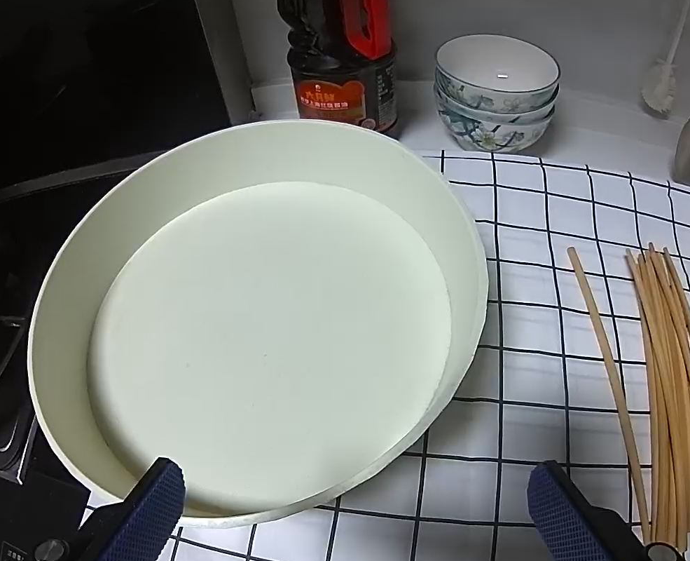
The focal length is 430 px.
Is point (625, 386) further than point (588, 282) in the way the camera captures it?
No

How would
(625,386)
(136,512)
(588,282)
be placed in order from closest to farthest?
(136,512) → (625,386) → (588,282)

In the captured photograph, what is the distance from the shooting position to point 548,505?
8.7 centimetres

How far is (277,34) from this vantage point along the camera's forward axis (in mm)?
423

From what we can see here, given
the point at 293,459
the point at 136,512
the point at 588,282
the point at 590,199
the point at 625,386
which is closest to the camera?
the point at 136,512

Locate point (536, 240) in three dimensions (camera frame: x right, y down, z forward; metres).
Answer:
(0.159, -0.037, 0.334)

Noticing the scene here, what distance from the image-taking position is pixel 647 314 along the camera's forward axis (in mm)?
276

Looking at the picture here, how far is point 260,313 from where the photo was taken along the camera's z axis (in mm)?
285

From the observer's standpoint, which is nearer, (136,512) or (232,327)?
(136,512)

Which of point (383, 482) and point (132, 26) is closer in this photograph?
point (383, 482)

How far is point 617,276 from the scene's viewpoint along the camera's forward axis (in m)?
0.31

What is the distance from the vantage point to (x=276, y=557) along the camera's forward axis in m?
0.21

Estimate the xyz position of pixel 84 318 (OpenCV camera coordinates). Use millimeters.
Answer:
(-200, 23, 287)

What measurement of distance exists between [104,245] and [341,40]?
26.0 centimetres

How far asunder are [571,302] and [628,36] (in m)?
0.33

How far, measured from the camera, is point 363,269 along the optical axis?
0.30 m

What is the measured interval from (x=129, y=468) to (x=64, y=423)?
0.166 feet

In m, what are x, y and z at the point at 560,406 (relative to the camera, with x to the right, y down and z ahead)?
(0.143, 0.079, 0.250)

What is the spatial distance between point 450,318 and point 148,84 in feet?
1.25

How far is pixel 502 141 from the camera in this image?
364 mm

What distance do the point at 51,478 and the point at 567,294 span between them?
0.42m

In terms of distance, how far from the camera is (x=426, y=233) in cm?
30.2

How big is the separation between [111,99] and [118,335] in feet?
0.94
